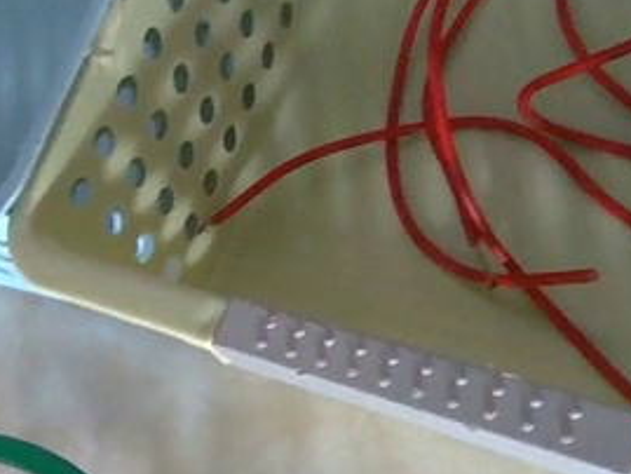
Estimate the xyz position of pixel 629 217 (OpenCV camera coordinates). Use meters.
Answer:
(0.079, -0.004, 0.250)

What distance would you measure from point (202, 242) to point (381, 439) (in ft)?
0.256

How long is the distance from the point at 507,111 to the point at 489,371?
13.2 centimetres

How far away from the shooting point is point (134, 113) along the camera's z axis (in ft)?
0.783

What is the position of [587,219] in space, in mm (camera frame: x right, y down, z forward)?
(70, -4, 255)

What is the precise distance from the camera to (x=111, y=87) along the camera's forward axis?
230 mm

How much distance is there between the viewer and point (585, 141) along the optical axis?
0.863 ft

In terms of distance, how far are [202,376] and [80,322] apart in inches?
1.97

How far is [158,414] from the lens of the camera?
0.271 metres

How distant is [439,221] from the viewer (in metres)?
0.267

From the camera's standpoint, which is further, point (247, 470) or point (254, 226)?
point (254, 226)

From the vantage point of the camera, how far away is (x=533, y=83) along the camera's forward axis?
26.8cm

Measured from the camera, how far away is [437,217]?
26.8 centimetres

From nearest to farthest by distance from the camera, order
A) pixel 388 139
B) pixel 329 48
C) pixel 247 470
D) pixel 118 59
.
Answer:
pixel 118 59 < pixel 247 470 < pixel 388 139 < pixel 329 48

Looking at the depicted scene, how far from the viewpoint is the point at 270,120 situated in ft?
0.969

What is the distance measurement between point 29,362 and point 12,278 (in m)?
0.029

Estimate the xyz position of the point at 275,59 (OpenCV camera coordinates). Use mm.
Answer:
(-13, -54, 293)

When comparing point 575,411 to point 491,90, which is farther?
point 491,90

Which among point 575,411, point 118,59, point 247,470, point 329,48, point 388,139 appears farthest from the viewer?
point 329,48

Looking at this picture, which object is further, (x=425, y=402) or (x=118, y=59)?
(x=118, y=59)

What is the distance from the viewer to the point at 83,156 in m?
0.225

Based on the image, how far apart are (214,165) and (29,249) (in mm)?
80

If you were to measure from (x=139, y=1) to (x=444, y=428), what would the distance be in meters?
0.133
